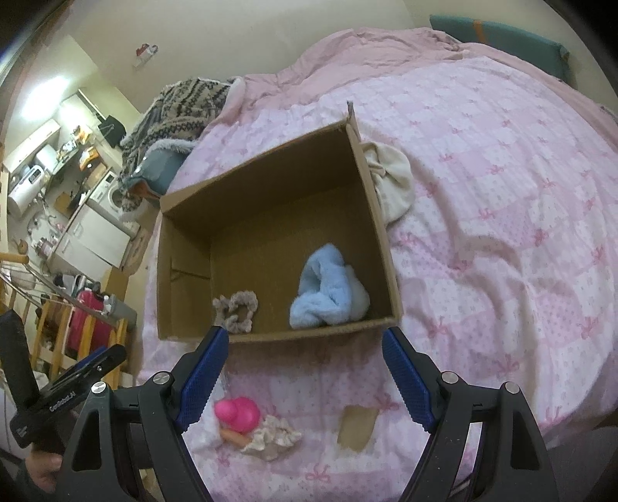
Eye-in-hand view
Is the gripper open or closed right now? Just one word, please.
Open
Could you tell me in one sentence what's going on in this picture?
A gripper with blue pads is held over a bed with a pale pink and lilac sheet, where a cardboard box holds a couple of soft items and a few more small things lie in front of it.
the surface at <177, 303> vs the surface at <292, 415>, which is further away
the surface at <177, 303>
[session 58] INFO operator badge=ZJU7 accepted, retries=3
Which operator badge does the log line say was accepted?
The accepted operator badge was ZJU7.
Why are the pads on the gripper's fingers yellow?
They're blue, not yellow.
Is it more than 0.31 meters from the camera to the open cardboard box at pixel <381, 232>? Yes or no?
no
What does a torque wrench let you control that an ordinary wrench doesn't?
How tightly a bolt is turned
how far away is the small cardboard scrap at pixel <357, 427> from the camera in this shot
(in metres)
around 0.18 meters
